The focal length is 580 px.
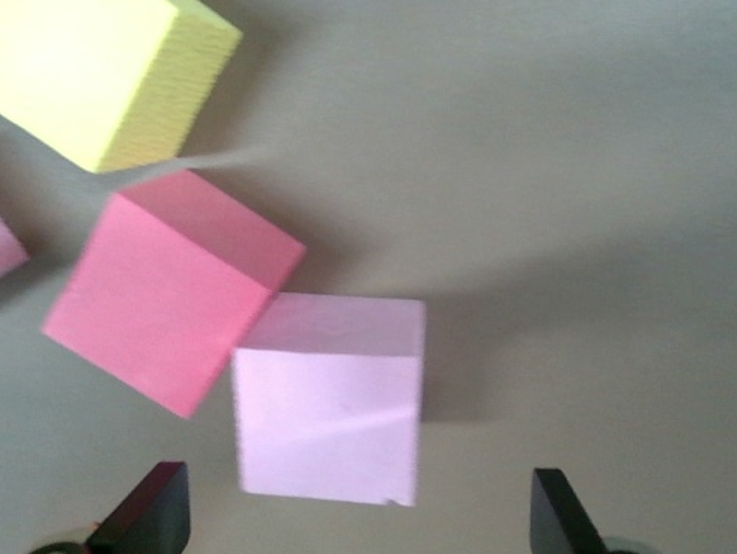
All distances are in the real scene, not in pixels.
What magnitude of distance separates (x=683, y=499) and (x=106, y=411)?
10.97 inches

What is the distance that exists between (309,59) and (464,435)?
0.177m

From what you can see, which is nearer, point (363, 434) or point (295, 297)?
point (363, 434)

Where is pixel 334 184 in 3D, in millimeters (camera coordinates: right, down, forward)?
(-14, -38, 242)

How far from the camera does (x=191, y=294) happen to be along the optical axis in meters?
0.197

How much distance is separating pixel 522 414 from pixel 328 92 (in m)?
0.163

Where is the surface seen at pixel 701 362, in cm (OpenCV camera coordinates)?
(14.5, 3.7, 24.5)

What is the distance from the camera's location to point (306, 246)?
251 mm

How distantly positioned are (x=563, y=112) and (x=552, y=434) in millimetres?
143

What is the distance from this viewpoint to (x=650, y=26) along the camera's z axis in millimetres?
211

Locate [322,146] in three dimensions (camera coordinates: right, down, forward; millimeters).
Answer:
(-18, -53, 238)

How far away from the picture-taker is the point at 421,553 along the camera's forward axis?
0.291 meters

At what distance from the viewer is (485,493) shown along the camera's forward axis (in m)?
0.277

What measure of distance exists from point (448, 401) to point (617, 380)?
0.247 ft

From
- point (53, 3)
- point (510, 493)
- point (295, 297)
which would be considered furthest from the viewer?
point (510, 493)

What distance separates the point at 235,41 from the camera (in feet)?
0.740

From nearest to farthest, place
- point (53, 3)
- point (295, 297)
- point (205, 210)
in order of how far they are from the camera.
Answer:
point (53, 3) → point (205, 210) → point (295, 297)

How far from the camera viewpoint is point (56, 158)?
252 mm

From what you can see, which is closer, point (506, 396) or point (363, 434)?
point (363, 434)

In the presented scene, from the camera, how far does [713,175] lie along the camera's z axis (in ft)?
0.731

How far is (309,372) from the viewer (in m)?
0.199

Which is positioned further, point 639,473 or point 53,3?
point 639,473

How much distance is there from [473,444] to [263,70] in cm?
18.7
